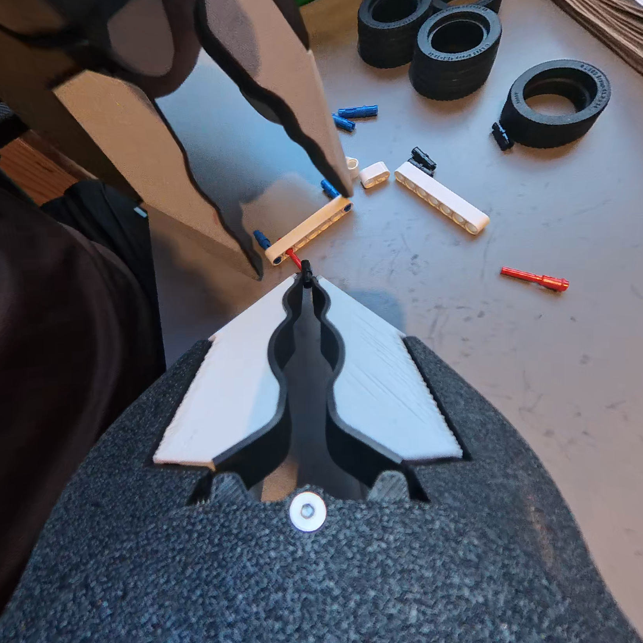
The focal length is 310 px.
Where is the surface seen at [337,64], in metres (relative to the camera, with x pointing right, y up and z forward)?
(0.010, 0.174, 0.205)

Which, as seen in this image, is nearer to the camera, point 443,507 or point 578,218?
point 443,507

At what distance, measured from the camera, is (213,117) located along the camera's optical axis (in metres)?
0.215

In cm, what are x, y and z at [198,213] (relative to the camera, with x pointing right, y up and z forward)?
(-5.3, 4.7, 13.1)

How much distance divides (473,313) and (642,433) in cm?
7.2

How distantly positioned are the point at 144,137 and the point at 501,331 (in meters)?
0.166

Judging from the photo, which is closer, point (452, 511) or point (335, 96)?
point (452, 511)

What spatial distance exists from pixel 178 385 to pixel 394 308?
0.354ft

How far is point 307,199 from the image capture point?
182mm

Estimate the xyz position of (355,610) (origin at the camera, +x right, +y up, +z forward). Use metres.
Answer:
(0.004, -0.038, 0.043)

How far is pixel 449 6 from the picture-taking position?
0.180 m

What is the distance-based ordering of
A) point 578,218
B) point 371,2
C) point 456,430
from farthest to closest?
point 371,2 > point 578,218 > point 456,430

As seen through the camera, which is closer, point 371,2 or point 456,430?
point 456,430

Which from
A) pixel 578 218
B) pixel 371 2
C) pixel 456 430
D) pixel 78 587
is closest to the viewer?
pixel 78 587

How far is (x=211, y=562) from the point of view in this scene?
0.047 metres

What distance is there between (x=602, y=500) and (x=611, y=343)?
61 millimetres

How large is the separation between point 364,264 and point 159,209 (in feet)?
0.323

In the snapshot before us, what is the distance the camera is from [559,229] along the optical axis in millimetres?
151

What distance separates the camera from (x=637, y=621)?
11.2 cm

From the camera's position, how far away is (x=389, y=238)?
0.545 feet

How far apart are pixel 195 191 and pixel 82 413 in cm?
18.1

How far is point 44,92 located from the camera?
0.312 ft

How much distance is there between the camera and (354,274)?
0.164 meters
